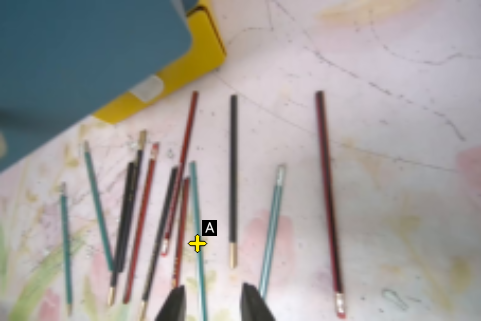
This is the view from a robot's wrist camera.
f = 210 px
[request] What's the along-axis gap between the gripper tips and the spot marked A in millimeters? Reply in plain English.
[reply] 116 mm forward.
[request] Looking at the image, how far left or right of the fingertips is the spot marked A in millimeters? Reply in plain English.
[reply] 17 mm left.
